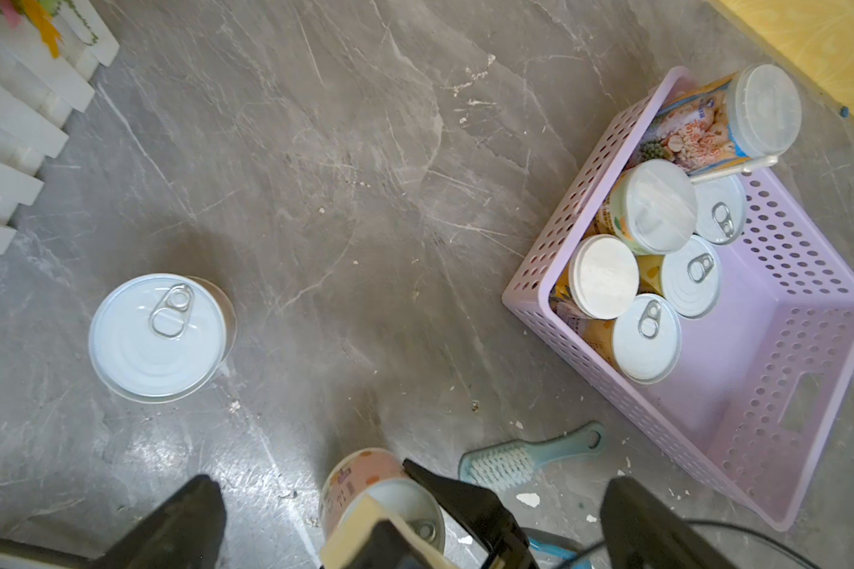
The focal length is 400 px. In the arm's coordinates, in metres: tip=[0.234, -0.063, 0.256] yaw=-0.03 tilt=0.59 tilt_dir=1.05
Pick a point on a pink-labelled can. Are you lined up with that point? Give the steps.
Pink-labelled can: at (369, 473)
Where the gripper would land: (315, 350)
Gap right in the picture ≈ 0.029 m
Gap up in the picture ≈ -0.065 m
Picture right, in the arm's axes = (cos(yaw), sin(yaw)) = (cos(-0.03), sin(-0.03)) = (1.000, -0.030)
Picture up, in the arm's axes = (-sin(yaw), cos(yaw)) = (0.030, 1.000)
Move = gap right × picture right + gap up × picture up = 0.029 × (1.000, -0.030) + (-0.065) × (0.030, 1.000) = (0.027, -0.066) m
Target = tip + move = (0.234, -0.063) + (0.027, -0.066) = (0.261, -0.129) m
Length of the move = √(0.027² + (-0.066)²) = 0.071 m
Lined up (within 0.02 m)? 0.071 ≥ 0.02, so no
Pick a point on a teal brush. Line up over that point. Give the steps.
Teal brush: at (497, 468)
Where the gripper would land: (315, 350)
Gap right in the picture ≈ 0.161 m
Gap up in the picture ≈ -0.104 m
Picture right, in the arm's axes = (cos(yaw), sin(yaw)) = (cos(-0.03), sin(-0.03)) = (1.000, -0.030)
Picture up, in the arm's axes = (-sin(yaw), cos(yaw)) = (0.030, 1.000)
Move = gap right × picture right + gap up × picture up = 0.161 × (1.000, -0.030) + (-0.104) × (0.030, 1.000) = (0.158, -0.109) m
Target = tip + move = (0.234, -0.063) + (0.158, -0.109) = (0.392, -0.172) m
Length of the move = √(0.158² + (-0.109)²) = 0.192 m
Lined up before the move (within 0.02 m)? 0.192 ≥ 0.02, so no
